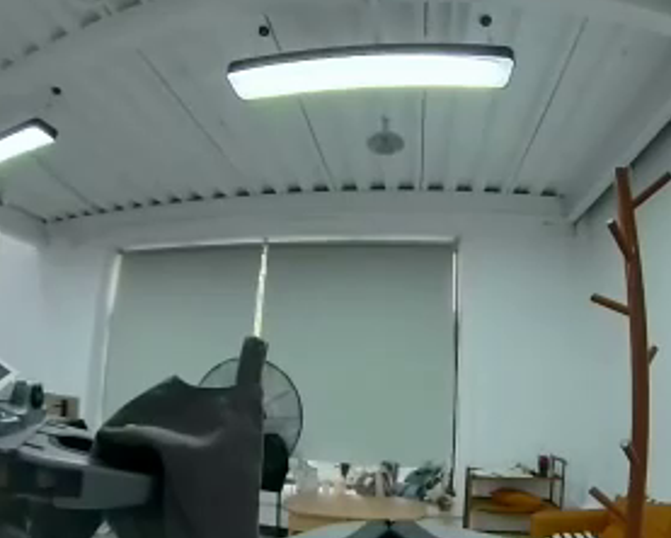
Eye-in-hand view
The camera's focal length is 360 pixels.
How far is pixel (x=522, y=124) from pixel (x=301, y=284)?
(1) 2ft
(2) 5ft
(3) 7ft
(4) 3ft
(3) 7ft
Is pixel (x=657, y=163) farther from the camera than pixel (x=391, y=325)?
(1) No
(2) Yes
(1) No
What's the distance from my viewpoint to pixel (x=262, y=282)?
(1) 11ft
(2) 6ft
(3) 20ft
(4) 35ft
(1) 11ft
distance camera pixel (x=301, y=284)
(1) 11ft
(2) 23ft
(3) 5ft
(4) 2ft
(1) 11ft
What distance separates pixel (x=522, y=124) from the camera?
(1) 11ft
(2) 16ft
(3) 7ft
(3) 7ft
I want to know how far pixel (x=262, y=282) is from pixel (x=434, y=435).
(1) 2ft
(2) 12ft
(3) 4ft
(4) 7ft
(4) 7ft
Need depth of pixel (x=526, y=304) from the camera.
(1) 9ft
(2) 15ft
(1) 9ft
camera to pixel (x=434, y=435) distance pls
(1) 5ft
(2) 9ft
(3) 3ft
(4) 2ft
(2) 9ft
